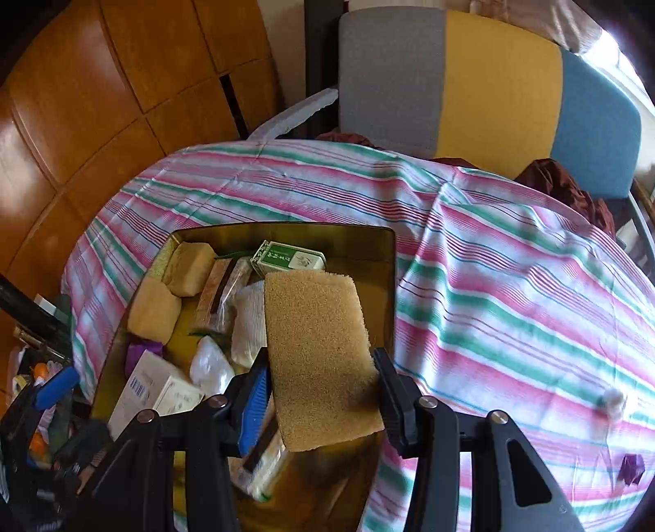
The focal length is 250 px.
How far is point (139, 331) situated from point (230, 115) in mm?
1105

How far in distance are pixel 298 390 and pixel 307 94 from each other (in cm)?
115.3

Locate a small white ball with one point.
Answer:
[612, 399]

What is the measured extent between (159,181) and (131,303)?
0.457 m

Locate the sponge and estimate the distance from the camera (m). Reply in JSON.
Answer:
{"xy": [319, 360], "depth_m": 0.098}

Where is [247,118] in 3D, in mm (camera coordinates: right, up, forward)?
(-350, 792, 961)

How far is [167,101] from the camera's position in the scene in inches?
24.31

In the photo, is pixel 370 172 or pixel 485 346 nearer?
pixel 485 346

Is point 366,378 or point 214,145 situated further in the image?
point 214,145

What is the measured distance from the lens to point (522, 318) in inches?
7.94

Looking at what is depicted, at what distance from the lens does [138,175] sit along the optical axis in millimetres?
597

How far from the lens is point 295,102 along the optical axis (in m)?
1.111

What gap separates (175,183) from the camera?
47.8 centimetres

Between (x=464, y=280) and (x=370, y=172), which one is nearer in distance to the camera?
(x=464, y=280)

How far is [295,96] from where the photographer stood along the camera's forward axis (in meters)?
1.076

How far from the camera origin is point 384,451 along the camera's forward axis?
16.3 centimetres

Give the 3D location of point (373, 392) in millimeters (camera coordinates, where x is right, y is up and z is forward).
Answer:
(21, -44, 95)

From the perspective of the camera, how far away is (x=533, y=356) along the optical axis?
17.9 cm

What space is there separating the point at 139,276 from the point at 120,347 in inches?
6.29
